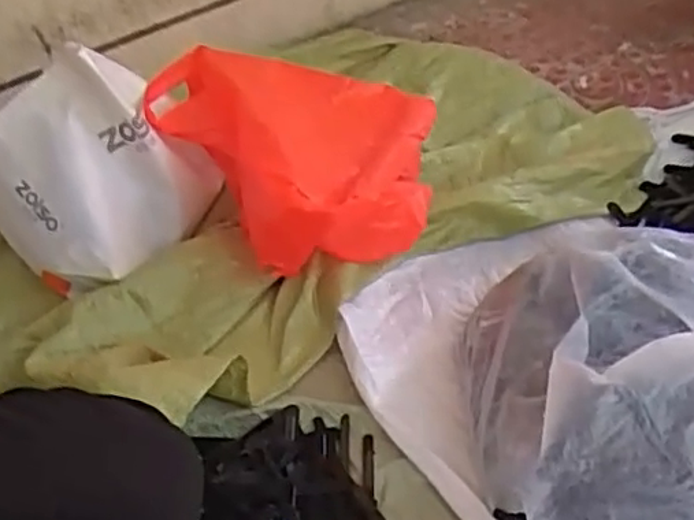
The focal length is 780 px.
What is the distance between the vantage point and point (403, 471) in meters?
0.770

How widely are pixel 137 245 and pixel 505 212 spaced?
436mm

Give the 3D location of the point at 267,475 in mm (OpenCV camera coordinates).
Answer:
(-75, 205, 744)

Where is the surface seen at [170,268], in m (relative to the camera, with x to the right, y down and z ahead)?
(-0.203, 0.010, 0.899)

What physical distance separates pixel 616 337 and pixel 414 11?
0.687 metres

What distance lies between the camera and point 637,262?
2.303ft

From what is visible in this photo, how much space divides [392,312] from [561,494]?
0.321m

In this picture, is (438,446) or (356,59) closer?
(438,446)

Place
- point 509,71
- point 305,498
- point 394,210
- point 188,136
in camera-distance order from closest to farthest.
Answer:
point 305,498
point 394,210
point 188,136
point 509,71

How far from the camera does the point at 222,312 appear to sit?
0.906m

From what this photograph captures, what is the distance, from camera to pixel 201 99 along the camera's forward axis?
3.119 feet

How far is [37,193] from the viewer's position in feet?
2.885

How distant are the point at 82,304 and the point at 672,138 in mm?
761

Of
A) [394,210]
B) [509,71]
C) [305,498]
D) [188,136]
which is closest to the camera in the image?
[305,498]

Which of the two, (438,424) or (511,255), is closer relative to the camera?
(438,424)

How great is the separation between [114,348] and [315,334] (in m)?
0.221

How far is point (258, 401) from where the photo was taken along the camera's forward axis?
2.712 ft

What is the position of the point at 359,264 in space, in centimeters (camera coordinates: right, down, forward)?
(1.4, 0.6, 91.1)

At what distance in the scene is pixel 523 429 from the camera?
678mm

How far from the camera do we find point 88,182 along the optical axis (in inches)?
35.12

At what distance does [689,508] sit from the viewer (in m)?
0.586

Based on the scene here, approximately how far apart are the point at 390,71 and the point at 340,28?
0.124m

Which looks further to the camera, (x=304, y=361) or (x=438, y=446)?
(x=304, y=361)
